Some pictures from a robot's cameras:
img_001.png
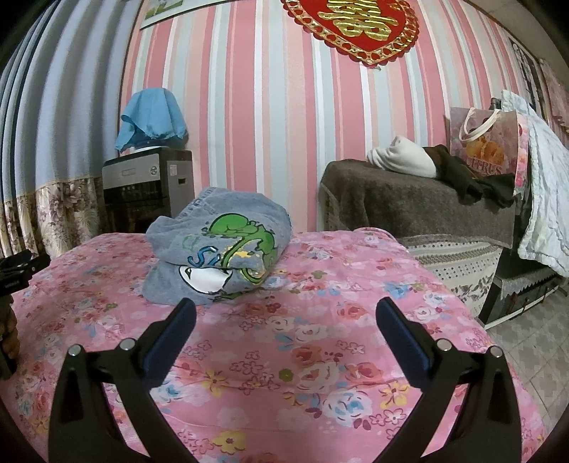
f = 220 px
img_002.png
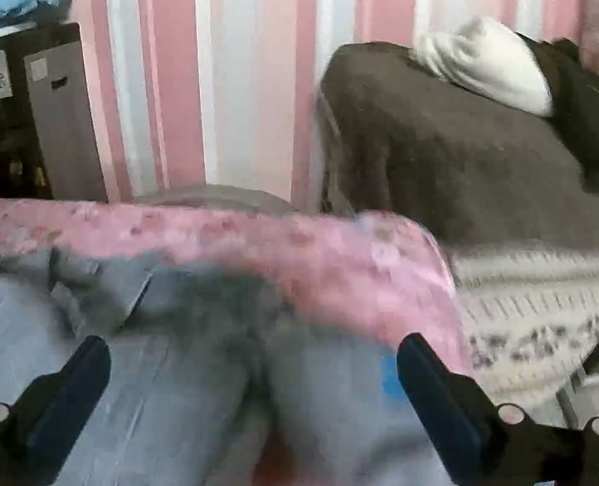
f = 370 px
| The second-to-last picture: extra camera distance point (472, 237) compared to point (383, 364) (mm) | 383 |
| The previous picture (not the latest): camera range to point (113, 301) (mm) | 270 |
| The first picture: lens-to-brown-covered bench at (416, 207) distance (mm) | 534 |
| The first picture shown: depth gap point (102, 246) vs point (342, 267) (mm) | 132 |
